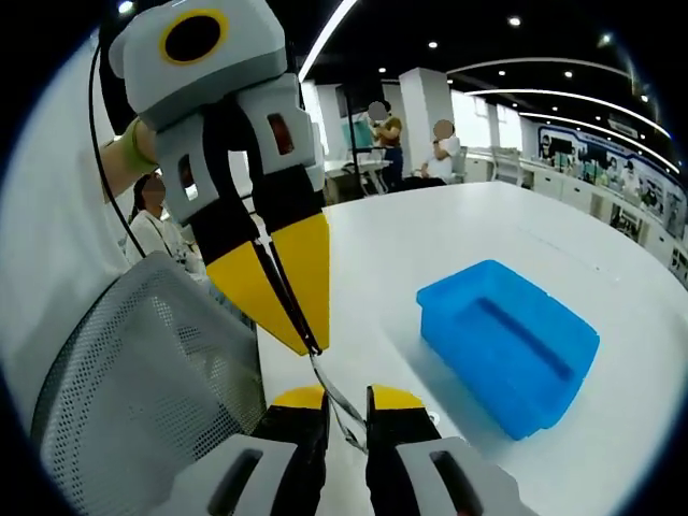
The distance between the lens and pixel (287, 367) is 0.211 metres.
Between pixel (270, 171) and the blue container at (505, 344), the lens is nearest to pixel (270, 171).
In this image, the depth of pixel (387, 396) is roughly 0.087 metres.
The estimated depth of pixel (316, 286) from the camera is 0.077 metres.
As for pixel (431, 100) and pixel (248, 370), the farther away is pixel (431, 100).
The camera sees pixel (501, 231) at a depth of 0.408 metres.
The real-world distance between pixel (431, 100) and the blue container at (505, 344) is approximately 4.020 metres.
